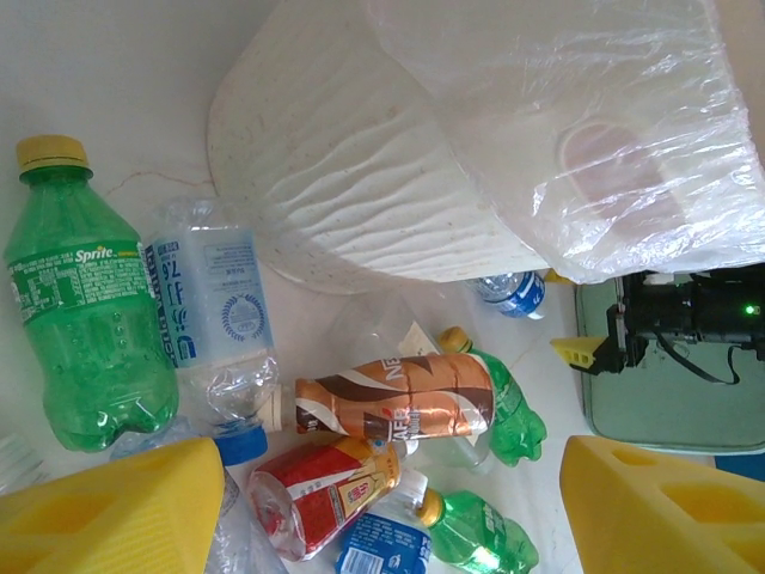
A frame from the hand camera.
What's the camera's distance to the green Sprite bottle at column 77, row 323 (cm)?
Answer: 22.0 cm
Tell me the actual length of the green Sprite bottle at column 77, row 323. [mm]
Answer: 156 mm
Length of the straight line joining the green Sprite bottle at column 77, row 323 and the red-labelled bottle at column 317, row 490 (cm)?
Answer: 16.9 cm
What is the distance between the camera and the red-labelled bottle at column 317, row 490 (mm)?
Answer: 294 mm
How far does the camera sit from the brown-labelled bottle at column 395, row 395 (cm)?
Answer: 31.4 cm
